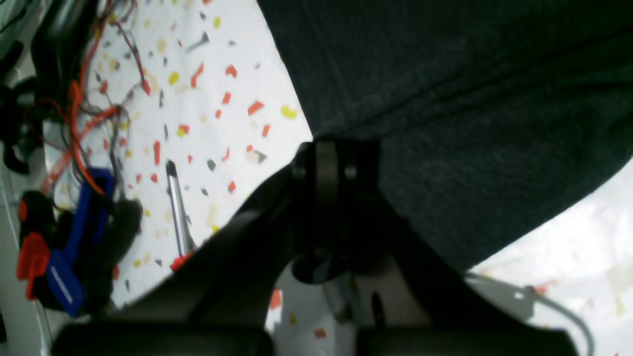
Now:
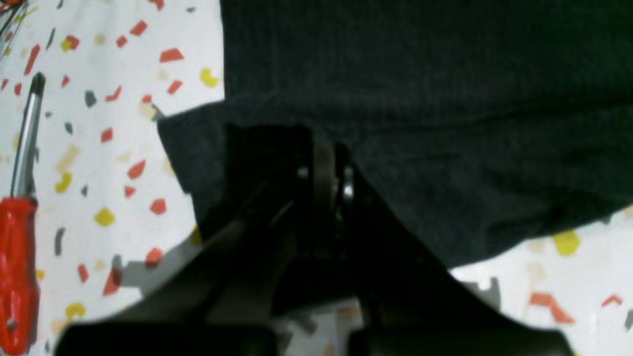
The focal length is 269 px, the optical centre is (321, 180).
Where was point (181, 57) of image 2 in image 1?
[262, 106]
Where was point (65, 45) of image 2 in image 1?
[180, 133]
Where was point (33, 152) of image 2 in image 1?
[186, 218]
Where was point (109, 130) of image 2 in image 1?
[232, 183]
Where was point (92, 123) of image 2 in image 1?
[219, 182]
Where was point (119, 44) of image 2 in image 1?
[217, 116]
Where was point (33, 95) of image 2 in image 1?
[171, 177]
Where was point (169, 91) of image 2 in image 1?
[263, 135]
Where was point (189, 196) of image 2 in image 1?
hidden
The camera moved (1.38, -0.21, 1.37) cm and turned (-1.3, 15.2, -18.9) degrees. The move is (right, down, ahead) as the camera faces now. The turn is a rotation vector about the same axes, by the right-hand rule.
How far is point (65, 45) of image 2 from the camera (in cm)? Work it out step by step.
Match in image 1: (180, 133)
Lens distortion: too large to triangulate
Depth by eye ≈ 15.3 cm
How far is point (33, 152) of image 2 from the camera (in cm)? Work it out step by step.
Match in image 1: (186, 218)
Lens distortion: too large to triangulate
Depth by eye ≈ 14.8 cm
